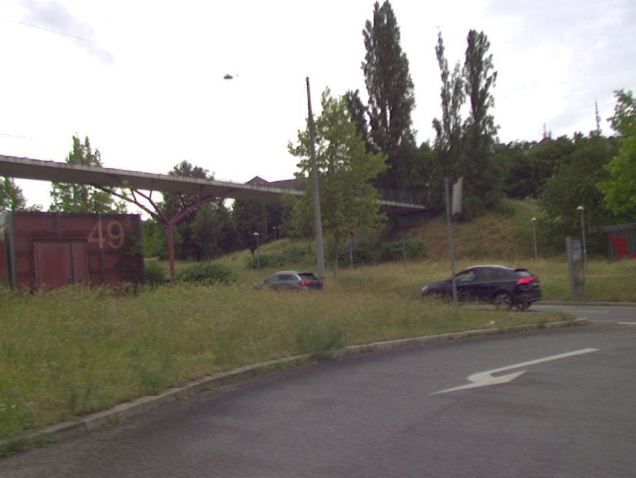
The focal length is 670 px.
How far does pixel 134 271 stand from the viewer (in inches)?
885

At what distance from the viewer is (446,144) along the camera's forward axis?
68.1 metres

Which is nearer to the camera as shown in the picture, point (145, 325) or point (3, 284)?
point (145, 325)

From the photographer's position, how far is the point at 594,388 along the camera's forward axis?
7765 millimetres

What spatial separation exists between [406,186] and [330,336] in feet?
211

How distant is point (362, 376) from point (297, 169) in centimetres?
3319

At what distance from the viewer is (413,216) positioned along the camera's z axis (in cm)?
6869

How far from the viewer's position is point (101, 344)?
37.4 feet

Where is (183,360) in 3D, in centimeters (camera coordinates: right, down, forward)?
(-198, 174, 968)

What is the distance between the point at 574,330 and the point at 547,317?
4.19 ft

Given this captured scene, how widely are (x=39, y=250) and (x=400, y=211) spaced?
4797 cm

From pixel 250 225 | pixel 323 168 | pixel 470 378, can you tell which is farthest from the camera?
pixel 250 225

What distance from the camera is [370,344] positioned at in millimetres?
12375

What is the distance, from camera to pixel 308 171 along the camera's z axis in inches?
1582

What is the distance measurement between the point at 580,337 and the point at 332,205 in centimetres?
2556

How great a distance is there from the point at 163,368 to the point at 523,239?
5314 centimetres

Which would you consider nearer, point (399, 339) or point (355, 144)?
point (399, 339)

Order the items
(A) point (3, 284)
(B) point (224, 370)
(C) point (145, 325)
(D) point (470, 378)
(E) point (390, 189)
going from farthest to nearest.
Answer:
(E) point (390, 189), (A) point (3, 284), (C) point (145, 325), (B) point (224, 370), (D) point (470, 378)

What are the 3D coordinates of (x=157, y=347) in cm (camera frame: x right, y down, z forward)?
(-266, 175, 1092)

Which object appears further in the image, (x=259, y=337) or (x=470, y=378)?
(x=259, y=337)

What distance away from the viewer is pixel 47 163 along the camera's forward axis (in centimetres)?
3887

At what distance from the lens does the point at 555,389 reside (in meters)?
7.87

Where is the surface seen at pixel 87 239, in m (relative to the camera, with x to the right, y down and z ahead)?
(-7.44, 0.00, 21.39)
